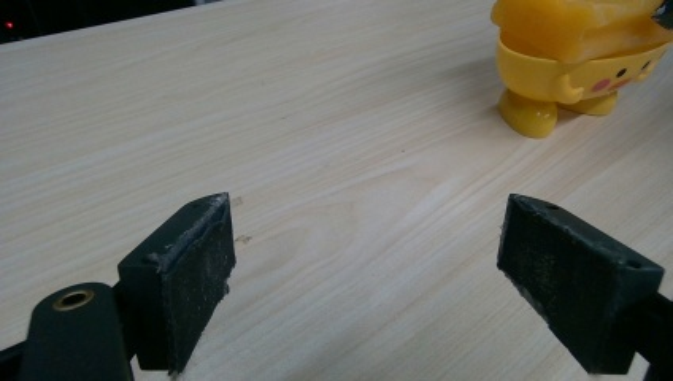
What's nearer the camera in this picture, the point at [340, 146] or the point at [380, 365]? I'd say the point at [380, 365].
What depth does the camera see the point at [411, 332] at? Approximately 6.0 inches.
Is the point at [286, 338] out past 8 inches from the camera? no
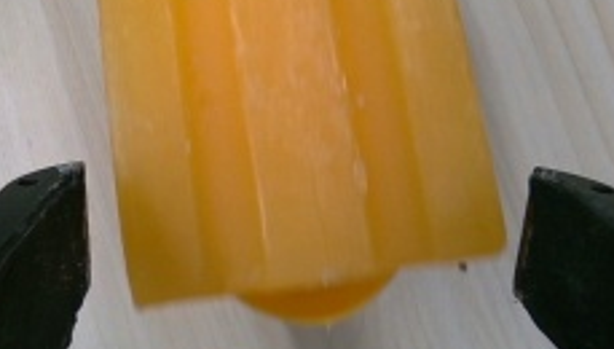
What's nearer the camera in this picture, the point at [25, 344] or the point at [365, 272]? I'd say the point at [25, 344].
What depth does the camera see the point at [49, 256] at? Approximately 3.0 inches.
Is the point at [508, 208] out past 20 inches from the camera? no
